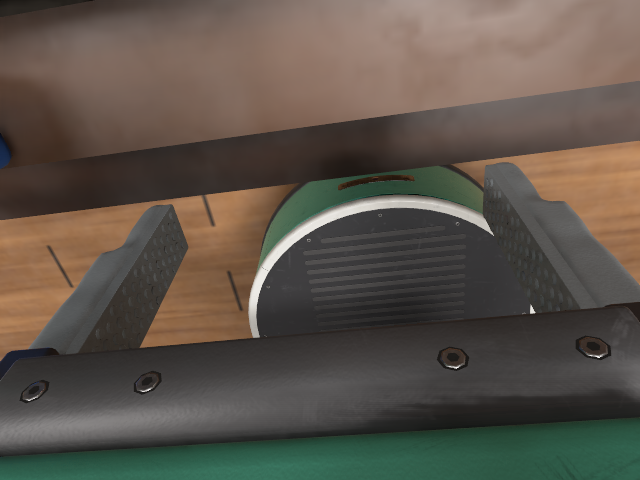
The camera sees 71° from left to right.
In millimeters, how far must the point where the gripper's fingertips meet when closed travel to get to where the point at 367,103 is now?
40

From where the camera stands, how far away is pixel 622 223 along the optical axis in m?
1.07

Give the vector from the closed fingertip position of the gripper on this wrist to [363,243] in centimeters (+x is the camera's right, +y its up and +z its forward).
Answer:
(7.5, -1.8, 63.5)

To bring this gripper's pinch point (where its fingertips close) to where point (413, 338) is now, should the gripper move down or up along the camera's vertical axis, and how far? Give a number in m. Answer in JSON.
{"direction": "down", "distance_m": 0.028}

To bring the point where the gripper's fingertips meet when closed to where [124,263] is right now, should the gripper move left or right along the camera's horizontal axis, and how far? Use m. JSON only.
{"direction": "left", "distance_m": 0.061}

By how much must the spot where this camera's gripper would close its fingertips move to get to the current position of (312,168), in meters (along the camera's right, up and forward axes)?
(-0.006, 0.026, 0.071)

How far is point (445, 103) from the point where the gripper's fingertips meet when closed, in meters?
0.06

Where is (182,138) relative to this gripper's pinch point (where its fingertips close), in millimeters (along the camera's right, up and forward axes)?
(-53, 26, 2)

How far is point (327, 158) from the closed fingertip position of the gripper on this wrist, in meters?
0.07

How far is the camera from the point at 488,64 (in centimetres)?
14.8

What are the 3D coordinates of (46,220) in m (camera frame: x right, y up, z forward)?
(-0.680, 0.048, 1.117)

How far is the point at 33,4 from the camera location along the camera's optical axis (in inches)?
5.20

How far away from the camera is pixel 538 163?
0.99 m

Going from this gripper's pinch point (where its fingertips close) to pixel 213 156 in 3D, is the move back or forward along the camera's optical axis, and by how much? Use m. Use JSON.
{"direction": "forward", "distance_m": 0.070}

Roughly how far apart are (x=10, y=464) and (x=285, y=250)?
749 mm

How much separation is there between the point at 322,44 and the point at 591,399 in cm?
12.6

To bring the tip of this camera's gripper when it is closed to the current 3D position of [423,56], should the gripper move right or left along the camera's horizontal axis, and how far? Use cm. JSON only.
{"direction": "right", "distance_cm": 3.2}

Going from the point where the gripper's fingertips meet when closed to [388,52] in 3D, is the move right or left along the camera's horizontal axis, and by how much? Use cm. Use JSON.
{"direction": "right", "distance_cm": 2.0}

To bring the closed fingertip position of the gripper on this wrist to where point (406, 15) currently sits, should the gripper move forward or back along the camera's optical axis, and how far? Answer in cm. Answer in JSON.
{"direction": "back", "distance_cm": 2.3}

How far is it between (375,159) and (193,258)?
100.5cm
